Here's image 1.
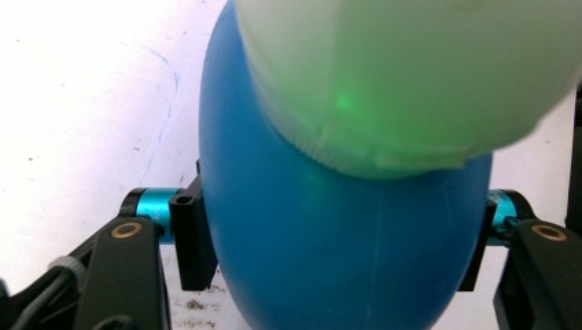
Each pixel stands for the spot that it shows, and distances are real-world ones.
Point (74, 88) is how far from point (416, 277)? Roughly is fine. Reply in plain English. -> Around 25 centimeters.
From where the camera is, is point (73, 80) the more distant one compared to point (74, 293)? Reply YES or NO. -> YES.
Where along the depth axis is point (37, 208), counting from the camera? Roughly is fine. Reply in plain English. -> 20 centimeters.
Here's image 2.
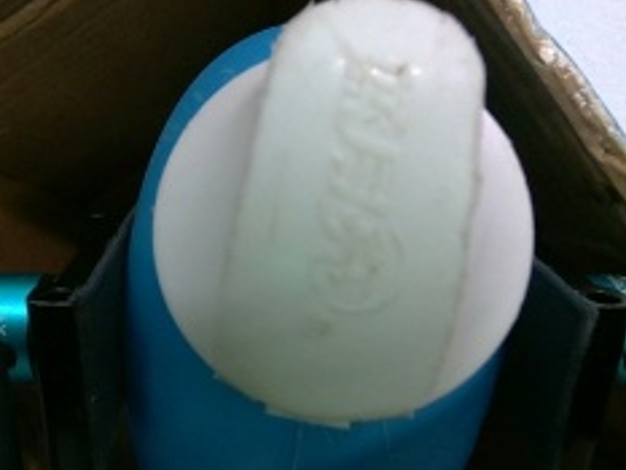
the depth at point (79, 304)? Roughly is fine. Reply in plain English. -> Approximately 7 centimeters.
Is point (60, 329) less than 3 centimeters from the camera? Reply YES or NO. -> NO.
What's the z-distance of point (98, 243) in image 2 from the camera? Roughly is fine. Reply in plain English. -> The depth is 9 centimeters.
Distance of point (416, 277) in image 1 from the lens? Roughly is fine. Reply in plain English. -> Close to 6 centimeters.
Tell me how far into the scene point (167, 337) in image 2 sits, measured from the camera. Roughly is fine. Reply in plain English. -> 8 centimeters.
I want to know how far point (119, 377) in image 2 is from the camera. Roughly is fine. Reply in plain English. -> The camera is 9 centimeters from point (119, 377) in image 2.
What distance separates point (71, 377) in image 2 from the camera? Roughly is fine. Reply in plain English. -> Maybe 7 centimeters.
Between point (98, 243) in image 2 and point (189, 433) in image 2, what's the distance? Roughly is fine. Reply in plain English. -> It comes to 3 centimeters.
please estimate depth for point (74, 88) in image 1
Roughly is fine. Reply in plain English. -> Around 22 centimeters.
